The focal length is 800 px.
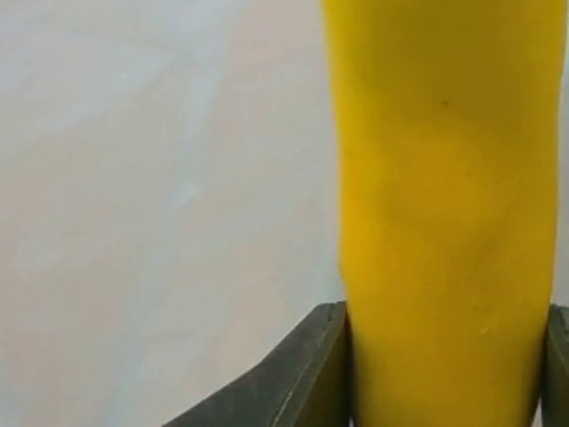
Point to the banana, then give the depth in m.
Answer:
(440,13), 0.098 m

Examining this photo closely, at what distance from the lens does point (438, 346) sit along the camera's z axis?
114mm

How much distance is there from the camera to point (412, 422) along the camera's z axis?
4.69 inches

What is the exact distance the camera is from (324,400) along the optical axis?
4.21 inches

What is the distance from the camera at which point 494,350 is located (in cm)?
11.5

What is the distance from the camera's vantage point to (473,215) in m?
0.108

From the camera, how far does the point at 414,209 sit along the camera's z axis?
0.358ft

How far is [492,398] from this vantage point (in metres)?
0.118
